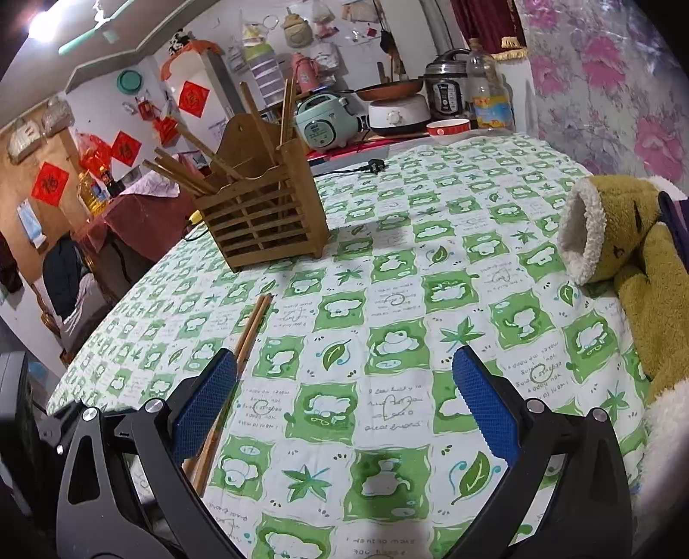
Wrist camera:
Q: Relative to the camera, is the oil bottle at (486,95) nearer than the cloth at (387,301)? (Y/N)
A: N.
Q: Depth reading at the holder at (262,215) (millimeters)? Reply in plain English.
A: Measured from the camera, the holder at (262,215) is 294 millimetres away.
Q: Distance, pixel (250,107) to the holder at (262,215) (millimeters)? Reply in plain English.
A: The vector from pixel (250,107) to the holder at (262,215) has a length of 129 millimetres.
Q: Which one is less deep in the scene, pixel (250,107) or pixel (192,432)? Reply in plain English.
A: Weighing pixel (250,107) against pixel (192,432) for camera distance, the nearer is pixel (192,432).
Q: Say the depth of pixel (488,101). In millimeters, please. Reply in plain English.
A: From the viewpoint of this photo, pixel (488,101) is 509 millimetres away.
Q: What's the range from the camera to pixel (533,230) (millimeters)? Reply in plain English.
A: The camera depth at pixel (533,230) is 223 millimetres.
Q: Pixel (280,431) is it farther from camera than pixel (405,284)? (Y/N)
A: N.
Q: I want to know how far pixel (195,476) is from the camera. In millimeters, please. Reply in plain English.
A: In camera coordinates, pixel (195,476) has a depth of 123 millimetres.
